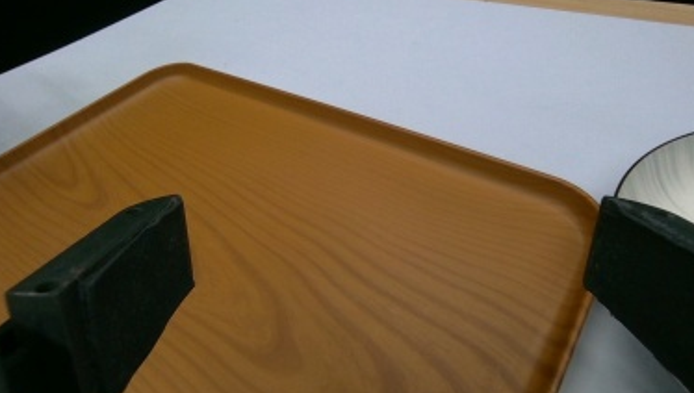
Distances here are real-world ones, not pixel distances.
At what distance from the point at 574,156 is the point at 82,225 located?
1.000ft

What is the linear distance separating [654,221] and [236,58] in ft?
1.252

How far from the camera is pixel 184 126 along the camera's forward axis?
313mm

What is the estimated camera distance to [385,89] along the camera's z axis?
12.44 inches

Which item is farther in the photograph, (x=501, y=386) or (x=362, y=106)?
(x=362, y=106)

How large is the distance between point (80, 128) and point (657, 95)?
1.424 ft

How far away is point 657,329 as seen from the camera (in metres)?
0.075

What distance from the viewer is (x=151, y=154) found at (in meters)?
0.294

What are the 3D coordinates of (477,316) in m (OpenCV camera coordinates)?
(0.057, 0.052, 0.176)

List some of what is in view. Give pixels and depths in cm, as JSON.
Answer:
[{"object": "bowl", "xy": [691, 184], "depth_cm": 19.2}]

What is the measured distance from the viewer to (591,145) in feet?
0.801

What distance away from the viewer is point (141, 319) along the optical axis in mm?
70

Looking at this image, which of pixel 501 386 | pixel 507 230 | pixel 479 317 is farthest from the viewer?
pixel 507 230

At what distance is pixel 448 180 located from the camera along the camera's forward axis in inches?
9.26

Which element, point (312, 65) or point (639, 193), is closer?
point (639, 193)

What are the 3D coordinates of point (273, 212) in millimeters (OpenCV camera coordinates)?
(-43, 9, 237)

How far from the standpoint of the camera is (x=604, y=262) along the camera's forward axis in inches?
3.28

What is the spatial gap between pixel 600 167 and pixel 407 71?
16.3cm
